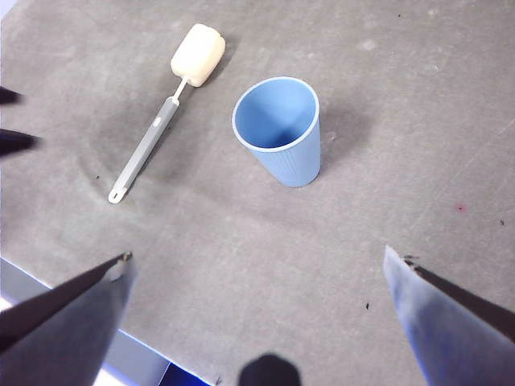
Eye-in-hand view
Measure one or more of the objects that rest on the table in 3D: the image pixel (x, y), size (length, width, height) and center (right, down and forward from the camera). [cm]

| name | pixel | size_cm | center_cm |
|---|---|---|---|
| blue plastic cup | [277, 119] | [8.1, 7.9, 11.4] | [3.1, -5.1, 38.0] |
| sponge bottle brush | [203, 47] | [26.7, 4.7, 5.0] | [-13.3, -11.1, 49.7] |

